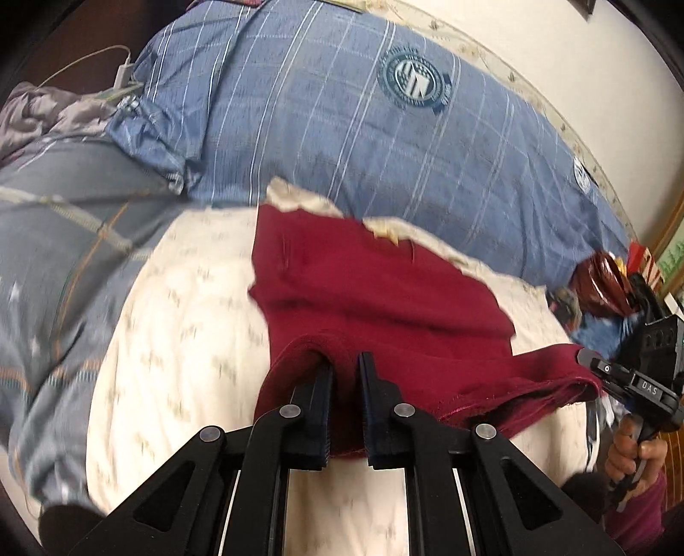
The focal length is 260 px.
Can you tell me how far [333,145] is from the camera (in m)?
0.441

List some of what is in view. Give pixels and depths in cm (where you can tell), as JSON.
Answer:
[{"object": "cream bedsheet", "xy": [184, 342], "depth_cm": 22.6}, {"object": "blue striped quilt", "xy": [320, 128], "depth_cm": 42.2}, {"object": "charger cable", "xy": [122, 72]}, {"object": "dark red garment", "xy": [363, 290]}]

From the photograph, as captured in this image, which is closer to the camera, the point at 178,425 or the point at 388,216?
the point at 178,425

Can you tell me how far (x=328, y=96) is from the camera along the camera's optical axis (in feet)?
1.299

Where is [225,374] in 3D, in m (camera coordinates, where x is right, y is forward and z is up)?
(-0.114, 0.219, -0.077)

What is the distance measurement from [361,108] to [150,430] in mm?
569

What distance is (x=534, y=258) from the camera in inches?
24.82

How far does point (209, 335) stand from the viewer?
0.246 meters

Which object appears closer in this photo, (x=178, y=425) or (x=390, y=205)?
(x=178, y=425)

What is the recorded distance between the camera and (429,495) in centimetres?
4.3

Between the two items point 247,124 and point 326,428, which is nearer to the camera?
point 326,428

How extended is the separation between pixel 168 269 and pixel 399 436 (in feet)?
1.131

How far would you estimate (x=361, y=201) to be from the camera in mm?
497

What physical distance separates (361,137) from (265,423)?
50.4cm

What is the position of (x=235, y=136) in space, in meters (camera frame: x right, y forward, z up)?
(-0.209, 0.398, 0.289)

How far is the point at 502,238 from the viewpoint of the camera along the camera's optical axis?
1.907 ft

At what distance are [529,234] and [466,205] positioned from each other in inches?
9.63

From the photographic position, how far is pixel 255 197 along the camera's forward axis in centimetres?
46.8
